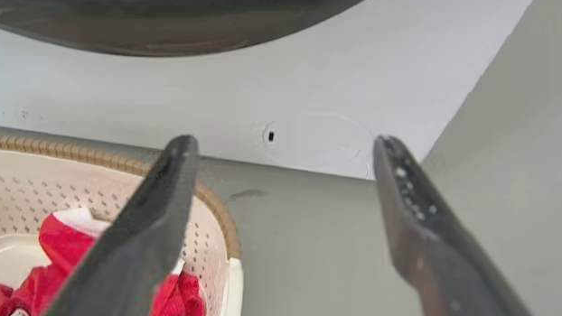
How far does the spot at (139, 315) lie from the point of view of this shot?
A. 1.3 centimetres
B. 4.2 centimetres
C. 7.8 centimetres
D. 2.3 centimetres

C.

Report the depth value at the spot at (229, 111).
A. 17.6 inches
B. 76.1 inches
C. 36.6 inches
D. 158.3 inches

A.

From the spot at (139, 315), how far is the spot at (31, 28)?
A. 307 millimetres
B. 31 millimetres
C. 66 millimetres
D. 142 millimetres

A.

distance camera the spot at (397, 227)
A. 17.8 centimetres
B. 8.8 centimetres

B.

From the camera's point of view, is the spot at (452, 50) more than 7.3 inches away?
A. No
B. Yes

B.

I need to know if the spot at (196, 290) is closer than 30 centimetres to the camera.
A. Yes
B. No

B.

